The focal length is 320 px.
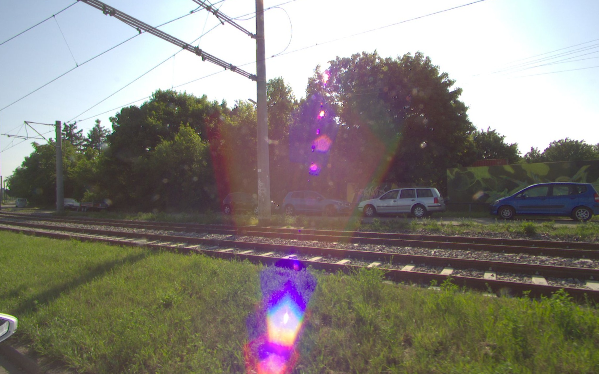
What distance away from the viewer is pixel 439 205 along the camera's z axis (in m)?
15.0

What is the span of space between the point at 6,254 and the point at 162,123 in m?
30.2

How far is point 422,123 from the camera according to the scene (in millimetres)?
29067

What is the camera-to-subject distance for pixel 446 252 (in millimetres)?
6764

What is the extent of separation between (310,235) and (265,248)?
10.5ft

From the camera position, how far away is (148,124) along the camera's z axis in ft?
105

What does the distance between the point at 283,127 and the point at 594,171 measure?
19904mm

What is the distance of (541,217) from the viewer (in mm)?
12901

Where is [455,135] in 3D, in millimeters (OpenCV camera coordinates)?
(16768, -5282, 34506)

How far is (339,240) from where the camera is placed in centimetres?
875

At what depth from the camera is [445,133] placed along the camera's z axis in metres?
33.7

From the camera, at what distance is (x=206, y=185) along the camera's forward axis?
2610 cm

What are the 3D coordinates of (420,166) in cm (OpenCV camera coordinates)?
(1157, -192, 3075)

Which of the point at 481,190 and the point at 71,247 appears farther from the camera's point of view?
the point at 481,190

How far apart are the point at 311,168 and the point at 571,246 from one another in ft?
53.5

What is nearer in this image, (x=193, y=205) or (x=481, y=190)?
(x=481, y=190)

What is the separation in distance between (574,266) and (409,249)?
2.83m

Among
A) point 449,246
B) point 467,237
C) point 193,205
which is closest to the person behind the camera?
point 449,246

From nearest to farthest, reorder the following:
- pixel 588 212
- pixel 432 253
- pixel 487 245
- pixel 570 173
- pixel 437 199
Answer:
pixel 432 253 → pixel 487 245 → pixel 588 212 → pixel 437 199 → pixel 570 173

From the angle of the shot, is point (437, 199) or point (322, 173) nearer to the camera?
point (437, 199)

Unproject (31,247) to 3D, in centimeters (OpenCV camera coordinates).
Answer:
(-571, 123, 688)

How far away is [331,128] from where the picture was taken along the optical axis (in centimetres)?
2320

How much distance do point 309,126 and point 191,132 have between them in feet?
37.3
